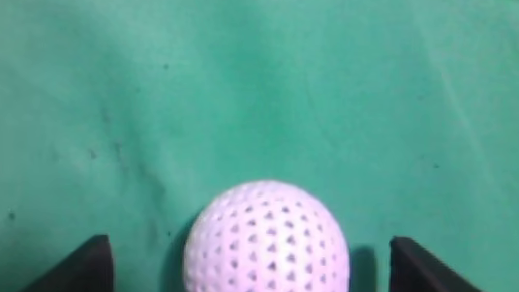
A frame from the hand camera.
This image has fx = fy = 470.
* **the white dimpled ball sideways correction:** Right 0.4cm
